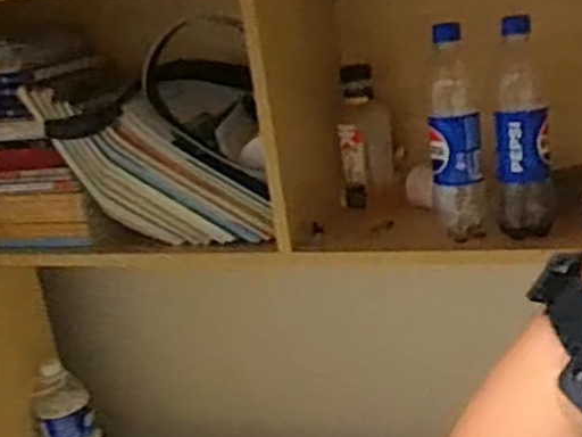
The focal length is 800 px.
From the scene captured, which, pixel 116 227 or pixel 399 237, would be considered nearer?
pixel 399 237

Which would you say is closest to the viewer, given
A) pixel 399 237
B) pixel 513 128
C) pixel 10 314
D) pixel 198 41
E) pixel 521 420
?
pixel 521 420

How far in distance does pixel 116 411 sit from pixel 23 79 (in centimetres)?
59.4

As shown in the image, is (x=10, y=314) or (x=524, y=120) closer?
(x=524, y=120)

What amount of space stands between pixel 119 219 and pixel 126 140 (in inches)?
3.99

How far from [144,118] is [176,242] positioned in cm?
16.0

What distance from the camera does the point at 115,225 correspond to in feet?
3.54

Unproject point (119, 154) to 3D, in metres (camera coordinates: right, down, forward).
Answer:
(-0.211, -0.079, 1.027)

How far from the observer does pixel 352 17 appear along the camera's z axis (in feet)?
3.37

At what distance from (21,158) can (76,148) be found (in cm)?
10.4

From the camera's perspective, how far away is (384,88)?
103.2cm

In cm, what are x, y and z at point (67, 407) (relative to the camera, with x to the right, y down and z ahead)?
(-36.9, 31.6, 137.1)

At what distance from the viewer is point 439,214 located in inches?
36.32

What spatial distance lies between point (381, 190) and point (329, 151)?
84 millimetres

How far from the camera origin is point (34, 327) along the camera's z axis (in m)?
1.40

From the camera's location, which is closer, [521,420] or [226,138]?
[521,420]

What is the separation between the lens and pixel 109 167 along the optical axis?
102.9 cm

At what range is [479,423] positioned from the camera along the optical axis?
0.991 ft

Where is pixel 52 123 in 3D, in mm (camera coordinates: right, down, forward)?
(-281, -112, 992)

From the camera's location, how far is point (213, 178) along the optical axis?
40.45 inches

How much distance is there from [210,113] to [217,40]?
0.380ft

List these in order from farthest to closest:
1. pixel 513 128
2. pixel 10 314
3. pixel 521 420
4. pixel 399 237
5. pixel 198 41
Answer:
1. pixel 10 314
2. pixel 198 41
3. pixel 399 237
4. pixel 513 128
5. pixel 521 420

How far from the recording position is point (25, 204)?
1.14m
